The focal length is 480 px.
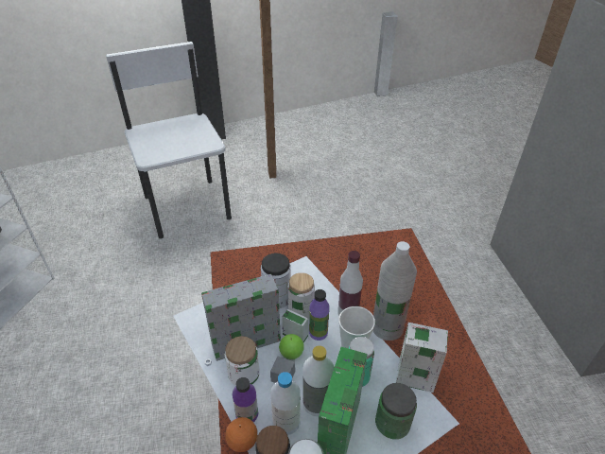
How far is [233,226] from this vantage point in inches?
104.88

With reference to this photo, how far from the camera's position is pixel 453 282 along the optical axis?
7.739ft

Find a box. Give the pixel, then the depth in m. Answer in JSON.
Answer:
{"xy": [243, 313], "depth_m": 1.181}

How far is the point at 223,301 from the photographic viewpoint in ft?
3.75

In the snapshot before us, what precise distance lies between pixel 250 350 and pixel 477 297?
58.19 inches

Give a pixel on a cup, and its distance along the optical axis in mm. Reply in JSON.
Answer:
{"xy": [354, 324], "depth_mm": 1290}

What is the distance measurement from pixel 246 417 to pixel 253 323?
0.22 meters

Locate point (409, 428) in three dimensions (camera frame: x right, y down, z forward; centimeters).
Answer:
(24.4, 45.9, 110.2)

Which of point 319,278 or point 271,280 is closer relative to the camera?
point 271,280

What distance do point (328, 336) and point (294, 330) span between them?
0.10m

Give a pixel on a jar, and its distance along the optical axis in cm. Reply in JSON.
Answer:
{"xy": [242, 359], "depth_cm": 113.6}

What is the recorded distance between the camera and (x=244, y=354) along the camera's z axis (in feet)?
3.77

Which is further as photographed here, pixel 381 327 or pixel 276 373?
pixel 381 327

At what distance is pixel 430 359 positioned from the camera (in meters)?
1.12

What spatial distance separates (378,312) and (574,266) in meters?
1.10

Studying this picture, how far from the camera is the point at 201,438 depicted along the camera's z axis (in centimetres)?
177.3

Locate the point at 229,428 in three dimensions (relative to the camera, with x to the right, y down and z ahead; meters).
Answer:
(-0.161, 0.444, 1.066)

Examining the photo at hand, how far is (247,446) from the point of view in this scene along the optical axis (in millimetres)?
1054

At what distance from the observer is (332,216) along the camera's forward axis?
273.5 cm

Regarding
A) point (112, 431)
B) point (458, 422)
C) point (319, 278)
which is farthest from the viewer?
point (112, 431)
